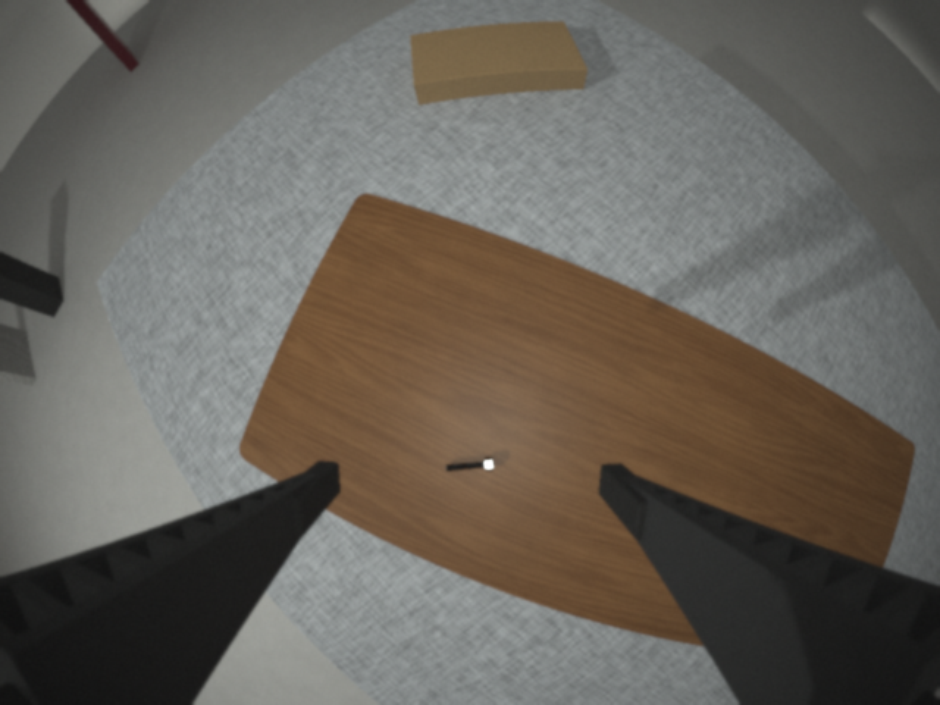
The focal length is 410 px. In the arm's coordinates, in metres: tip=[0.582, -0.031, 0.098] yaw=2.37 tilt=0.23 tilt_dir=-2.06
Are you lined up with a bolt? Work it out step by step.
Bolt: pixel (472, 466)
Where the gripper would land: (481, 458)
Offset right in the image ≈ -0.006 m
Offset up in the image ≈ -0.004 m
Image right, in the arm's axes = (cos(yaw), sin(yaw)) = (cos(2.37), sin(2.37)) = (-0.717, 0.697)
Image up, in the arm's axes = (-sin(yaw), cos(yaw)) = (-0.697, -0.717)
Move = offset right * image right + offset up * image up = -0.006 * (-0.717, 0.697) + (-0.004) * (-0.697, -0.717) = (0.007, -0.001) m
Target = tip + move = (0.582, -0.031) + (0.007, -0.001) = (0.589, -0.032) m
Distance to move = sqrt(0.007^2 + (-0.001)^2) = 0.007 m
Lined up (within 0.02 m)? 0.007 < 0.02, so yes
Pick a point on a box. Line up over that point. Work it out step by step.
Box: pixel (495, 60)
Where the gripper would land: (481, 458)
Offset right in the image ≈ 0.013 m
Offset up in the image ≈ 0.305 m
Image right, in the arm's axes = (cos(yaw), sin(yaw)) = (cos(2.37), sin(2.37)) = (-0.717, 0.697)
Image up, in the arm's axes = (-sin(yaw), cos(yaw)) = (-0.697, -0.717)
Move = offset right * image right + offset up * image up = 0.013 * (-0.717, 0.697) + 0.305 * (-0.697, -0.717) = (-0.222, -0.210) m
Target = tip + move = (0.582, -0.031) + (-0.222, -0.210) = (0.360, -0.241) m
Distance to move = sqrt((-0.222)^2 + (-0.210)^2) = 0.306 m
Already lined up (within 0.02 m)? 0.306 >= 0.02, so no
